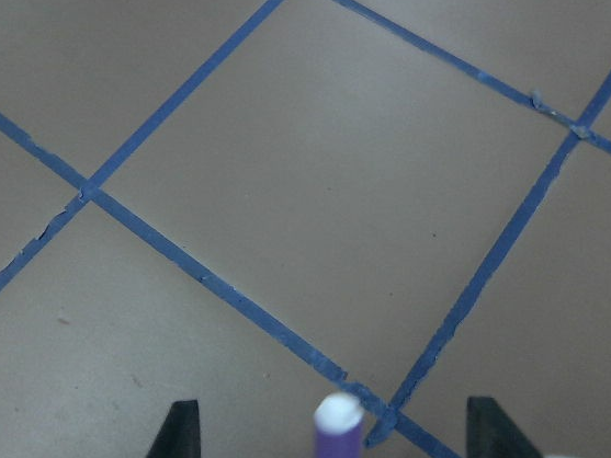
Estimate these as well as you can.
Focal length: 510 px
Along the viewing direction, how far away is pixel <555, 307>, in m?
roughly 0.320 metres

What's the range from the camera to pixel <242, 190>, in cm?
roughly 34.7 centimetres

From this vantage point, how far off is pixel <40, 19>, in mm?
roughly 400 millimetres

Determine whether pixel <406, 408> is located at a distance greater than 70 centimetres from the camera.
no

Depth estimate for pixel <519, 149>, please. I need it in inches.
roughly 14.2 inches

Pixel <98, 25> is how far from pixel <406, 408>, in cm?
roughly 36.0 centimetres

